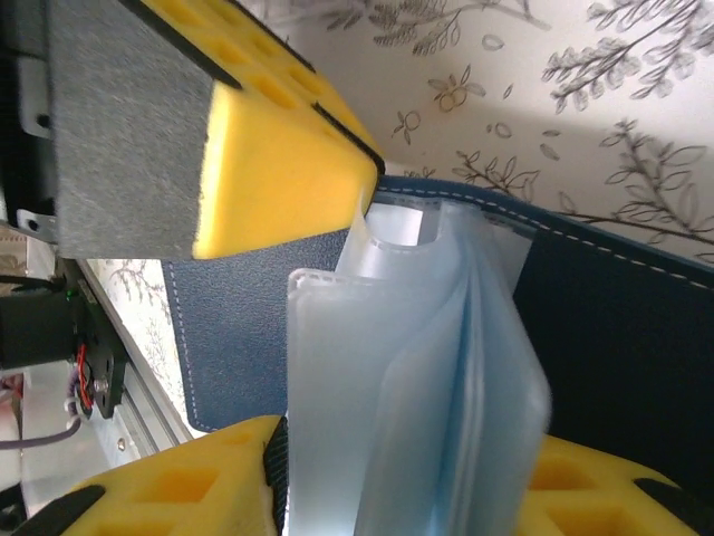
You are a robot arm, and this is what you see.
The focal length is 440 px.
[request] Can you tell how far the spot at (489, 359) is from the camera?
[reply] 6 centimeters
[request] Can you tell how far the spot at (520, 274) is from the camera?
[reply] 10 centimeters
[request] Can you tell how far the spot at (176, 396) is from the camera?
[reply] 27 centimeters
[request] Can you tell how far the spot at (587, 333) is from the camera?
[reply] 9 centimeters
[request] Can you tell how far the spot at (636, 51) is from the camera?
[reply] 9 centimeters
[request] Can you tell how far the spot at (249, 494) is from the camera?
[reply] 6 centimeters
